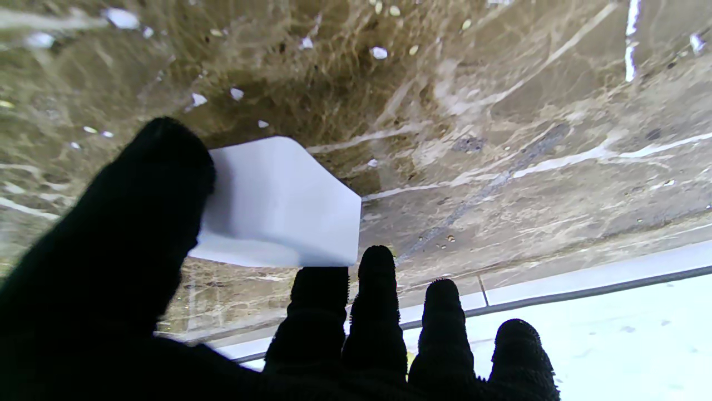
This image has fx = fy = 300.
distance camera to the spot at pixel (x=495, y=18):
9.2cm
range delta the spot at pixel (x=475, y=171) minus the spot at pixel (x=412, y=65):
5.8cm
front-most of the spot at pixel (x=68, y=62), the spot at pixel (x=552, y=304):
The spot at pixel (x=68, y=62)
the spot at pixel (x=430, y=195) camera distance:
17.6cm
sensor-to-spot at pixel (x=654, y=91) distance:
12.7cm
